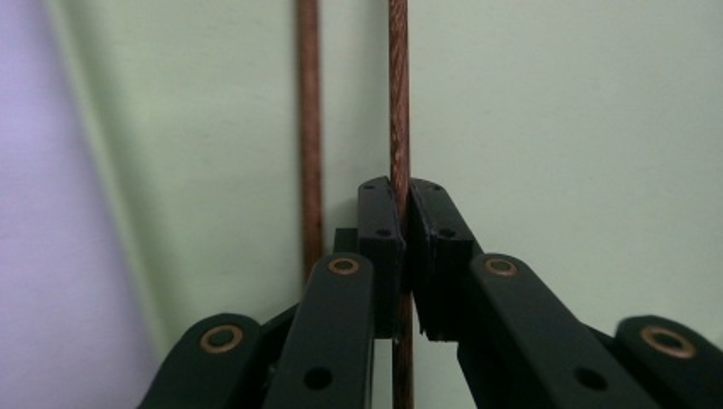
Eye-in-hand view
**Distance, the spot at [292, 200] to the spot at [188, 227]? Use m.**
0.03 m

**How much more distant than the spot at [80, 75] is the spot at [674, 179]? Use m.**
0.09 m

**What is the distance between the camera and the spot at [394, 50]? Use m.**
0.10 m

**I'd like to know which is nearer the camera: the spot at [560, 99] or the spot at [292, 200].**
the spot at [292, 200]

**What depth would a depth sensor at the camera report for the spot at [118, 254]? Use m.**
0.09 m

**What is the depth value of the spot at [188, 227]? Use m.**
0.09 m

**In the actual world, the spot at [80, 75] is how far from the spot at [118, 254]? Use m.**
0.04 m

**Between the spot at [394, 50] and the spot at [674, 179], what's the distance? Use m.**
0.16 m

